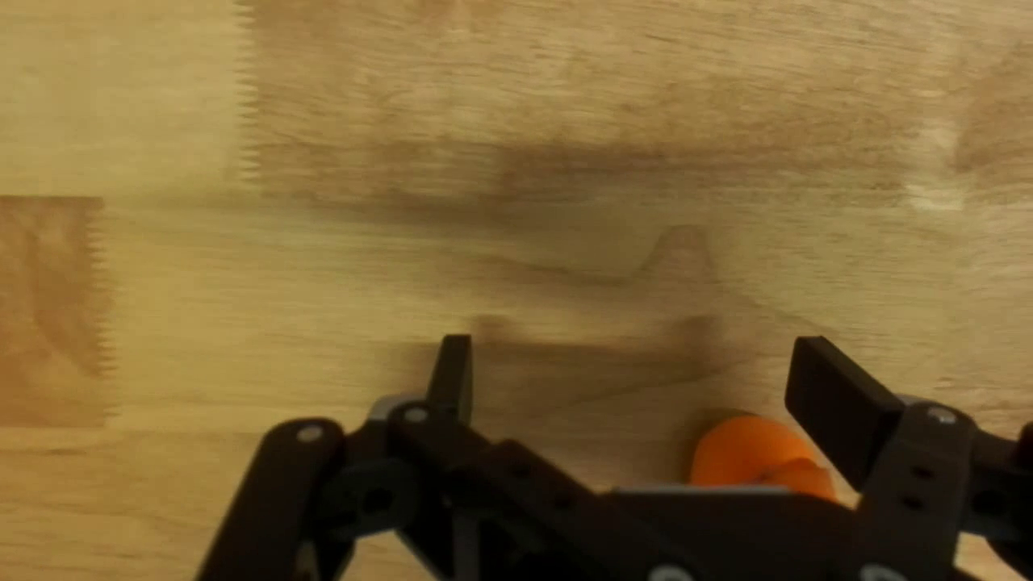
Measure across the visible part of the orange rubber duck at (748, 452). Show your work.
Actual size ≈ 3.7 cm
Endpoints: (697, 446), (818, 462)
Size in pixels = √((818 - 697)² + (462 - 446)²) = 122 px
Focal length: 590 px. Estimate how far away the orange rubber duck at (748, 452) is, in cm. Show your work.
Distance from the camera = focal length · actual size / size in pixels = 590 · 3.7 / 122 = 17.9 cm
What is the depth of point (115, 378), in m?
0.199
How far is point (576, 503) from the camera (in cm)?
8.4
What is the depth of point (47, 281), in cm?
19.5
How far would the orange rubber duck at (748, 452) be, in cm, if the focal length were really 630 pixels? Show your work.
Distance from the camera = focal length · actual size / size in pixels = 630 · 3.7 / 122 = 19.1 cm
